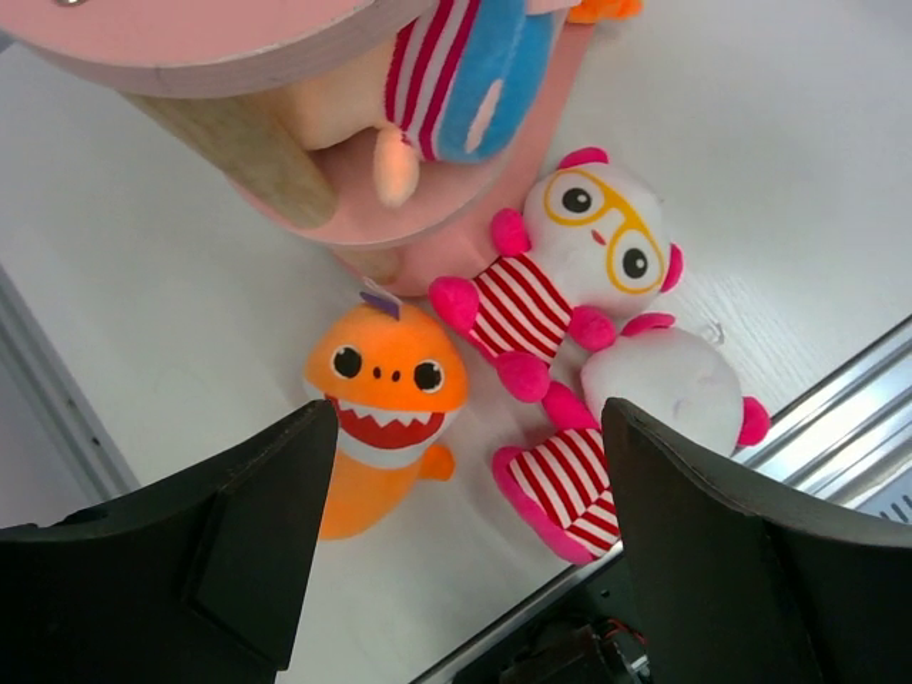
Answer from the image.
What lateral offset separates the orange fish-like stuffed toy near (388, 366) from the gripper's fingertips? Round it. Left 5 cm.
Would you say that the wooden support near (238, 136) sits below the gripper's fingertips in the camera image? No.
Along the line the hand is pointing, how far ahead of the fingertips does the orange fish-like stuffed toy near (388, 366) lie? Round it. About 15 cm.
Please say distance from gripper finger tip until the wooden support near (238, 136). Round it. About 13 cm.
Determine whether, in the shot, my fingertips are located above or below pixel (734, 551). Above.
